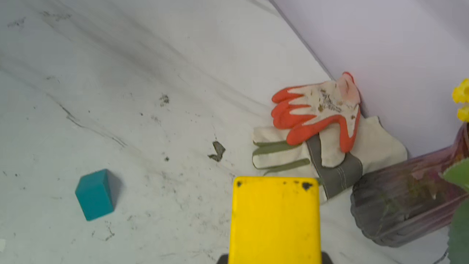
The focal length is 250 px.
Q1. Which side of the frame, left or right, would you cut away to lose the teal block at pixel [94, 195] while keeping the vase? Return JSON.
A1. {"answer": "left"}

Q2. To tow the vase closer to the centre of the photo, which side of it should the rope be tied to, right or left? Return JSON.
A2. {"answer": "left"}

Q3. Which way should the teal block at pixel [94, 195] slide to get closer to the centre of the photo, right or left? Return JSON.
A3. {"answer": "right"}

